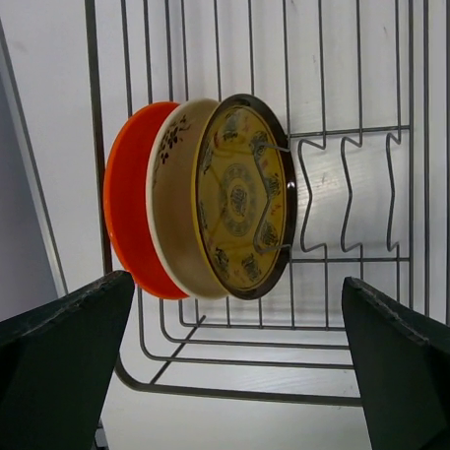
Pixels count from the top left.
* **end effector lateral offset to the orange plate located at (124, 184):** Left 7.7cm
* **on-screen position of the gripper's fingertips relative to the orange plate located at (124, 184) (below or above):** Below
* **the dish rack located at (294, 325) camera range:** 36.8cm
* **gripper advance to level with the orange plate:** 10.5cm
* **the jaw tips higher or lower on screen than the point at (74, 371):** Higher
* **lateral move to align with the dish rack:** Right 4.8cm
